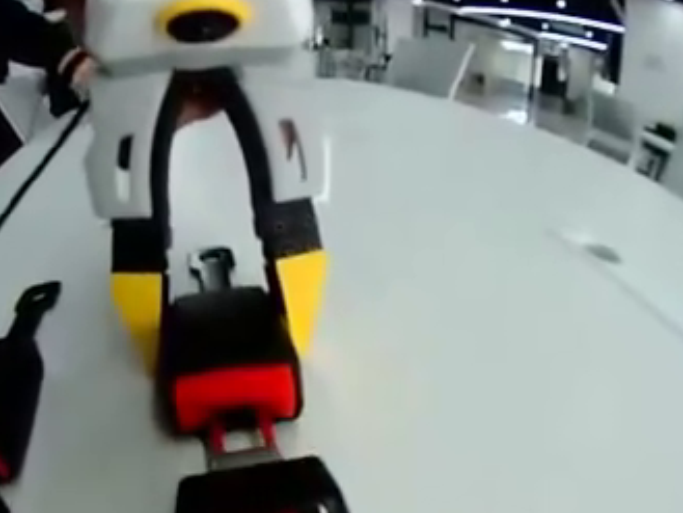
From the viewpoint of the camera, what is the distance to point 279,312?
17.5 cm

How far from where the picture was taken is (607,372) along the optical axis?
7.98 inches

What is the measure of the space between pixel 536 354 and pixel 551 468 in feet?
0.239

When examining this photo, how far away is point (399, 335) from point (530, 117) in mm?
5440

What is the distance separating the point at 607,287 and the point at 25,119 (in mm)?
1277

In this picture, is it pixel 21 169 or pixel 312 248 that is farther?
pixel 21 169

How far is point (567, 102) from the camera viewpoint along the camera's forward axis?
4882mm

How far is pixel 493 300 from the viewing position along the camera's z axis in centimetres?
25.3

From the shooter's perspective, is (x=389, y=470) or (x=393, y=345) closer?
(x=389, y=470)

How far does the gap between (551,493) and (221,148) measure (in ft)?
1.715

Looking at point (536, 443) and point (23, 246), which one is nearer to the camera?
point (536, 443)

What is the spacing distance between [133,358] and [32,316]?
79mm

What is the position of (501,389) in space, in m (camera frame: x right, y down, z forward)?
(0.074, 0.056, 0.184)

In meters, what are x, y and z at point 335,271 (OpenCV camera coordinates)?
(-0.004, 0.009, 0.266)

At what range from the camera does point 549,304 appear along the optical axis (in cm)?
25.6

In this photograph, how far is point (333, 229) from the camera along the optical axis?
0.319m

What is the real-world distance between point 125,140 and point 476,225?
0.925 feet

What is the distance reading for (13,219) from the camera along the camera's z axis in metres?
0.347

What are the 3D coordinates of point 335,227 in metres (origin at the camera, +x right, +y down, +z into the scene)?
(-0.004, -0.022, 0.325)

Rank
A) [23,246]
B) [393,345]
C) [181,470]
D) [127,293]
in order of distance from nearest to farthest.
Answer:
1. [181,470]
2. [127,293]
3. [393,345]
4. [23,246]

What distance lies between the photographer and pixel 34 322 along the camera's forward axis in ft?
0.641

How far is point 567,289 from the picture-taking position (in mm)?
278

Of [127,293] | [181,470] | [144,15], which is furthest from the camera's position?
[127,293]
